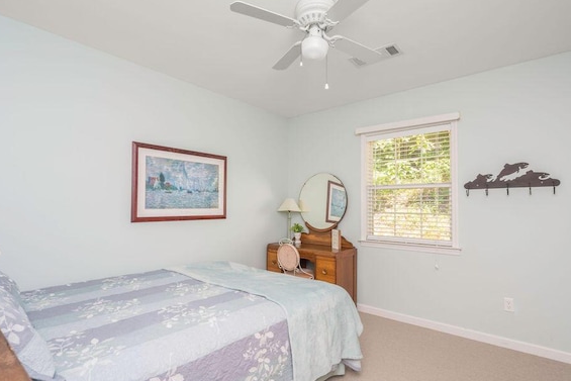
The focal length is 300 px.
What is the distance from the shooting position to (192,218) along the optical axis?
10.5ft

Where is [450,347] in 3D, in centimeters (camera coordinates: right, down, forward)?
(152, 145, 262)

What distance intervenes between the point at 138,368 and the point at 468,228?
117 inches

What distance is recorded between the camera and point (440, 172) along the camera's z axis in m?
3.10

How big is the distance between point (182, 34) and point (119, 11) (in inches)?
16.7

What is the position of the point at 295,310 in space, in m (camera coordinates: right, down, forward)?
(0.07, 0.76, 1.84)

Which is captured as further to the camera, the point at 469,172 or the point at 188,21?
the point at 469,172

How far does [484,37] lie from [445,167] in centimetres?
124

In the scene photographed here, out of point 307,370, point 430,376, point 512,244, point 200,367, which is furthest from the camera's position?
point 512,244

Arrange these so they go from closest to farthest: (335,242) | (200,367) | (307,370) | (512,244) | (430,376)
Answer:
(200,367), (307,370), (430,376), (512,244), (335,242)

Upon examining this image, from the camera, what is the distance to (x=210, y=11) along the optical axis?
210 centimetres

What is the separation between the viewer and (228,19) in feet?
7.10

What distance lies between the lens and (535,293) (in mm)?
2499

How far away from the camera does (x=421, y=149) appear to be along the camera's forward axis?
323cm

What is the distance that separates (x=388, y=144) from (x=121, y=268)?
10.1 feet

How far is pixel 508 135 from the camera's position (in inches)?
106

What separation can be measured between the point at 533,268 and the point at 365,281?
1.65 m

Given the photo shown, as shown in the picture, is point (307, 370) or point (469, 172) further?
point (469, 172)

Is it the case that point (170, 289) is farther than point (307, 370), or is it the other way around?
point (170, 289)

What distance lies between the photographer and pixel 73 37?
8.12ft

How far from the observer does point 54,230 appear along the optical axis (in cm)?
235

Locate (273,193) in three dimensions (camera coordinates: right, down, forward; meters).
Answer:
(-0.17, 0.05, 4.23)

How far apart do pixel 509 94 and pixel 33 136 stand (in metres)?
4.02
